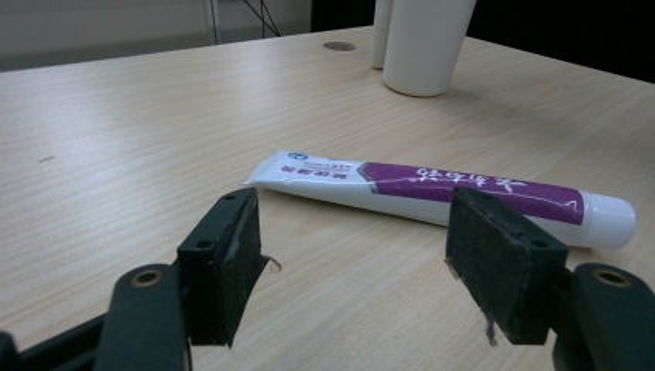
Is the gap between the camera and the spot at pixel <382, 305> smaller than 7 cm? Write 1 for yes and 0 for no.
0

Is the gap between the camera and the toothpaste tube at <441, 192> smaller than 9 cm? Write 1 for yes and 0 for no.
0

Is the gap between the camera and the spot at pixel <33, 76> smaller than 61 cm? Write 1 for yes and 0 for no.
1

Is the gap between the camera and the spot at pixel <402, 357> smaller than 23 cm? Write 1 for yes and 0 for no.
1

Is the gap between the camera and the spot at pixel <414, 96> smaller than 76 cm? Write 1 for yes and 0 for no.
1

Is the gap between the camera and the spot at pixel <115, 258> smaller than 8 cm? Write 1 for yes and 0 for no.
0

